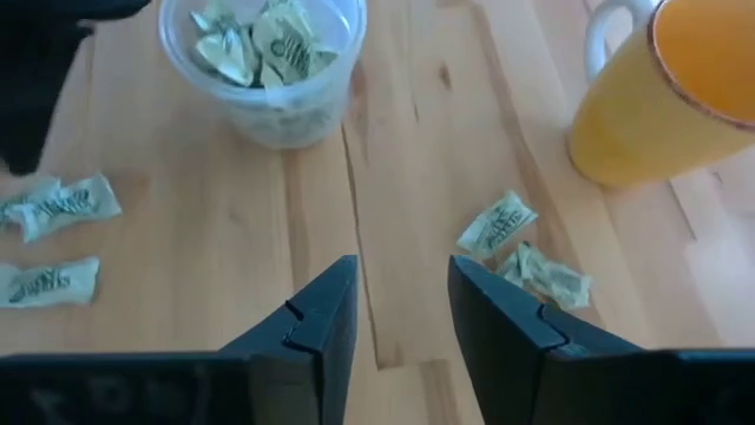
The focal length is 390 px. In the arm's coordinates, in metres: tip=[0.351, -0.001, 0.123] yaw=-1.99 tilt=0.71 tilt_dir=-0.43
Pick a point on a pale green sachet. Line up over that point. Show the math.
Pale green sachet: at (40, 287)
Spot straight below the gripper: (390, 317)
Offset right in the picture ≈ -0.203 m
Offset up in the picture ≈ 0.013 m
Picture right, in the arm's axes = (cos(yaw), sin(yaw)) = (cos(-1.99), sin(-1.99)) = (-0.407, -0.913)
Picture up, in the arm's axes = (-sin(yaw), cos(yaw)) = (0.913, -0.407)
Move = offset right * picture right + offset up * picture up = -0.203 * (-0.407, -0.913) + 0.013 * (0.913, -0.407) = (0.094, 0.180) m
New position = tip + move = (0.351, -0.001) + (0.094, 0.180) = (0.445, 0.179) m
Length of the move = sqrt(0.094^2 + 0.180^2) = 0.203 m
Lined up to begin with (within 0.02 m)? 0.203 >= 0.02, so no
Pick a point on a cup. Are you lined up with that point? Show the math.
Cup: at (664, 119)
Spot straight below the gripper: (390, 317)
Offset right in the picture ≈ 0.135 m
Offset up in the picture ≈ 0.088 m
Picture right, in the arm's axes = (cos(yaw), sin(yaw)) = (cos(-1.99), sin(-1.99)) = (-0.407, -0.913)
Picture up, in the arm's axes = (-sin(yaw), cos(yaw)) = (0.913, -0.407)
Move = offset right * picture right + offset up * picture up = 0.135 * (-0.407, -0.913) + 0.088 * (0.913, -0.407) = (0.025, -0.159) m
New position = tip + move = (0.351, -0.001) + (0.025, -0.159) = (0.376, -0.160) m
Length of the move = sqrt(0.025^2 + (-0.159)^2) = 0.161 m
Lined up (within 0.02 m)? 0.161 >= 0.02, so no
